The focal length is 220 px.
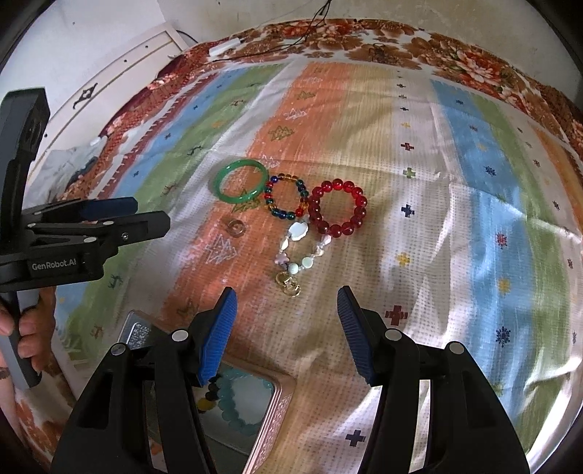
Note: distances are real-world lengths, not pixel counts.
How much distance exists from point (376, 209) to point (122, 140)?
0.689 m

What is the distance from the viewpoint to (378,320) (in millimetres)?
88

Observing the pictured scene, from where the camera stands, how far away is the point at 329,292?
200 millimetres

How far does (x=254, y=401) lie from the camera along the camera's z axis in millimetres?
157

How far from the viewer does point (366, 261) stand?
207 mm

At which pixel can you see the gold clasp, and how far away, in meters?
(289,284), 0.210 meters

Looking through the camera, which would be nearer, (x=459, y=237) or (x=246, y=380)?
(x=246, y=380)

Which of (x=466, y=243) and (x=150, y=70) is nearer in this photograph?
(x=466, y=243)

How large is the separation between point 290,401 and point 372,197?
0.223 metres

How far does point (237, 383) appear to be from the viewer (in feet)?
0.550

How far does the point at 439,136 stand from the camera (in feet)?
0.879

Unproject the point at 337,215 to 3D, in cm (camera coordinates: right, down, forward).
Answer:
(5.1, -2.5, 23.7)

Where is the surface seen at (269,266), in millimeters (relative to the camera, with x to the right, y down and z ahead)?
(-21, 27, 223)

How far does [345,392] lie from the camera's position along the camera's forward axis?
0.147 meters

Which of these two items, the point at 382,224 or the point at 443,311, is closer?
the point at 443,311

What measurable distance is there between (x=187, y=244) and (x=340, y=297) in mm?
204

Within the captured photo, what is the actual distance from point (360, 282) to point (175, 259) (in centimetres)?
20.7

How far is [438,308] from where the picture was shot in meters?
0.166
